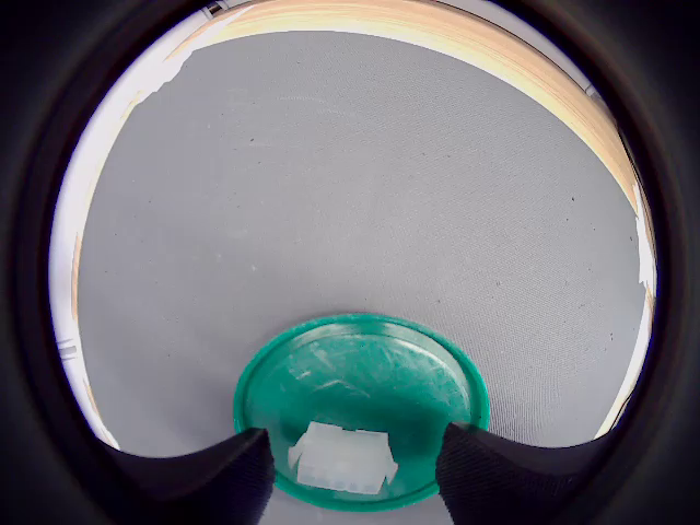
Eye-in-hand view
Pixel 277,91 — depth? I need it in inches. Spell it out.
four inches
I'd like to know the distance between pixel 210,185 and pixel 124,287. I need it in inches. Spell it out.
three inches
Depth to pixel 210,185, please. I need it in inches. Spell it out.
four inches
From the camera's point of view, is pixel 273,80 more than 2 inches away?
yes
